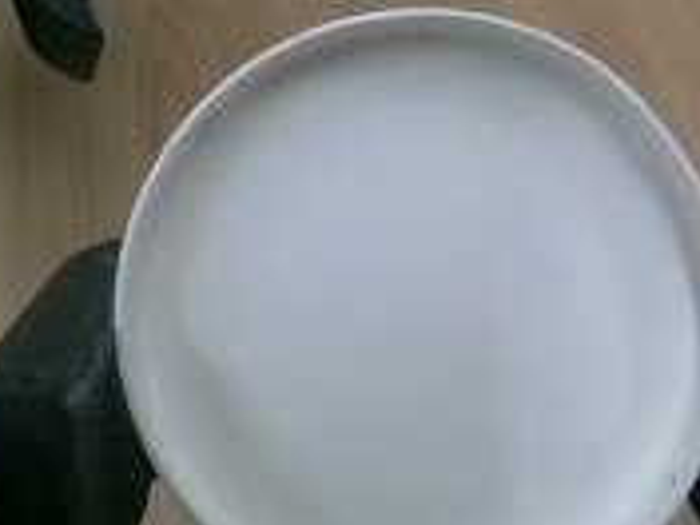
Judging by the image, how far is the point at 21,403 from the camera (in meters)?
0.068

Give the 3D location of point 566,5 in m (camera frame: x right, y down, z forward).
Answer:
(0.078, -0.093, 0.311)

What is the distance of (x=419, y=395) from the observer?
0.077 meters

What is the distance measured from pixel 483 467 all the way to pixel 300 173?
0.031 m

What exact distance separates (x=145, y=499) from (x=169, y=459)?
1.5 cm

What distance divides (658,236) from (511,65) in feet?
0.066

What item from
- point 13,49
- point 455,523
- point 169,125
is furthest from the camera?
point 13,49

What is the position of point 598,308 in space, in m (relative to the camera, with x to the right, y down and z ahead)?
(0.022, 0.004, 0.077)

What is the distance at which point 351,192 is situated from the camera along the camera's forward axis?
0.257ft

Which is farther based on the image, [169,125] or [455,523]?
[169,125]

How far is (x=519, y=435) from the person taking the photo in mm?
76

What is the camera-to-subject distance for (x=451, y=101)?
78 mm

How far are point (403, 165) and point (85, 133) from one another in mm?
271

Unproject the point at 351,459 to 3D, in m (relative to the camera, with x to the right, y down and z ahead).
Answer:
(0.000, 0.017, 0.076)

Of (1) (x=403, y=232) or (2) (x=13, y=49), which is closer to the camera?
(1) (x=403, y=232)

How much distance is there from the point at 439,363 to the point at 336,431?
0.036 feet

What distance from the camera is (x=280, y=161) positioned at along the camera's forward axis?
0.079m

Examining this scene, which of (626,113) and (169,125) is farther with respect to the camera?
(169,125)

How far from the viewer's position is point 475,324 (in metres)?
0.077

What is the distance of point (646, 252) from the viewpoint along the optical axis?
7.7cm

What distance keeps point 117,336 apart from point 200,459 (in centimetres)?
1.3

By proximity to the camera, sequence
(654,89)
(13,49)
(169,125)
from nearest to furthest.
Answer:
(654,89) → (169,125) → (13,49)

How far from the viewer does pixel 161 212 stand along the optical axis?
3.09 inches
